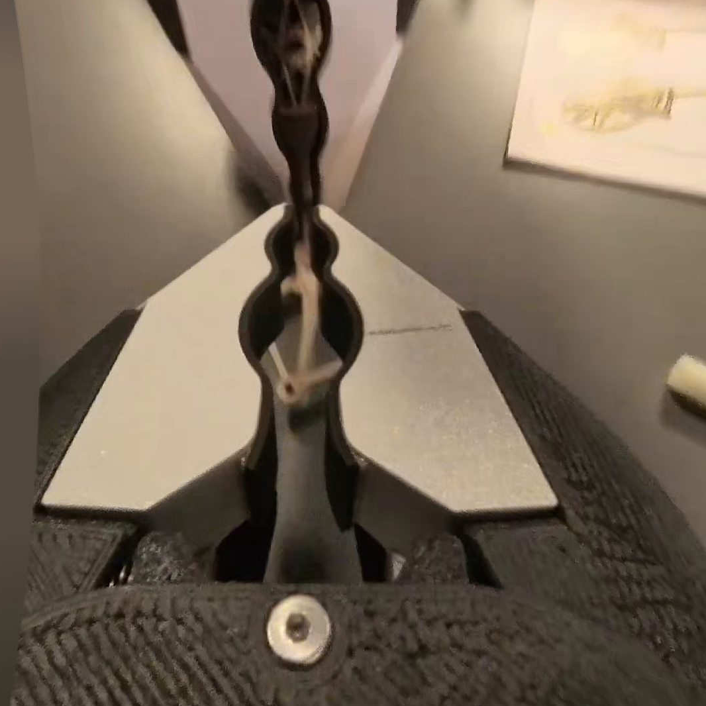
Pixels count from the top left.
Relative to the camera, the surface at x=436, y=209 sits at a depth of 0.179 meters.
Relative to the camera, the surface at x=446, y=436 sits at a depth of 0.078 meters.
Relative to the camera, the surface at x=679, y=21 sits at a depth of 0.197 meters.
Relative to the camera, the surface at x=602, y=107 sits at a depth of 0.188 meters.
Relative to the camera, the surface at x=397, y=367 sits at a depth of 0.087 meters.
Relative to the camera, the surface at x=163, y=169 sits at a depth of 0.184 meters.
